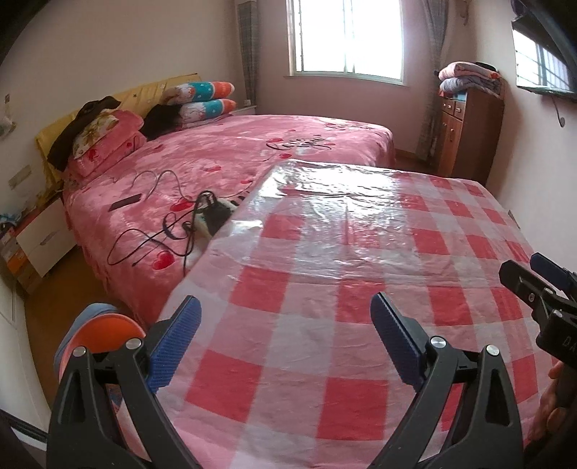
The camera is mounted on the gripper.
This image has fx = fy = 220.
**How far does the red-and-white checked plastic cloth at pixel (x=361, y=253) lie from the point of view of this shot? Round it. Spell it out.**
twenty-seven centimetres

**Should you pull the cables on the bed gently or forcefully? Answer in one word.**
Gently

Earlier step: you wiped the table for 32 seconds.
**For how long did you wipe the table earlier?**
32 seconds

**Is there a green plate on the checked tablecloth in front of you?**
No, there isn't.

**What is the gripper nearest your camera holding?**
Nothing.

